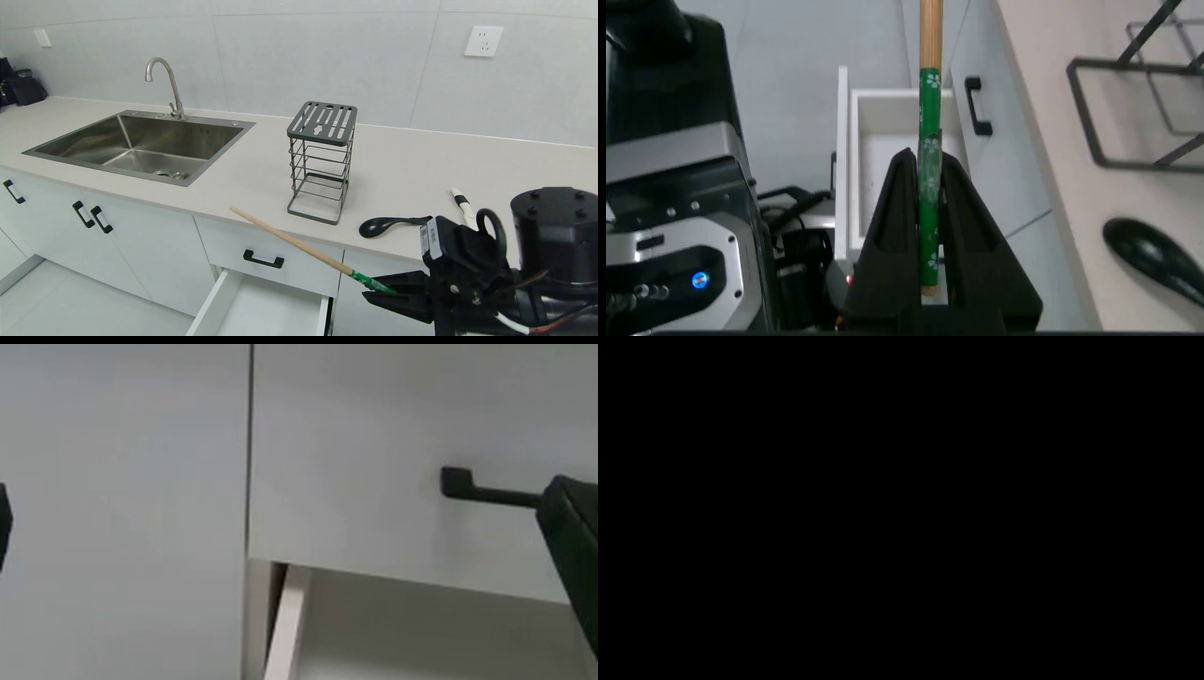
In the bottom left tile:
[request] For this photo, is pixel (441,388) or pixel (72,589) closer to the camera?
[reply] Pixel (441,388).
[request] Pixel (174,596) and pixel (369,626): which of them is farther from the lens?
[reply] Pixel (369,626).
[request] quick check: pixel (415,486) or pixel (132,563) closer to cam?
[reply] Pixel (415,486).
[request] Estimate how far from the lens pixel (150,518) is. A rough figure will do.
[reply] 22 in.
